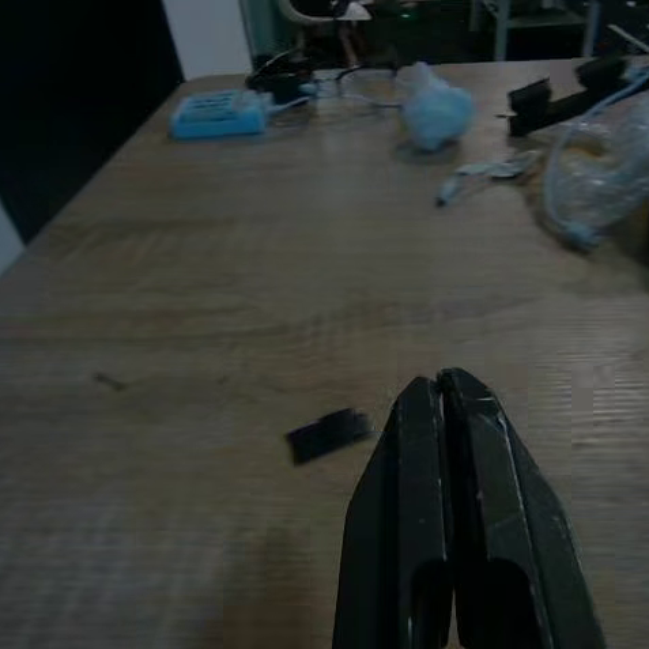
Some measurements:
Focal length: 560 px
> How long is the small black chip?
~36 millimeters.
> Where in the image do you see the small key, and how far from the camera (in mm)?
No small key in view.
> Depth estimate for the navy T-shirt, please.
Not visible.
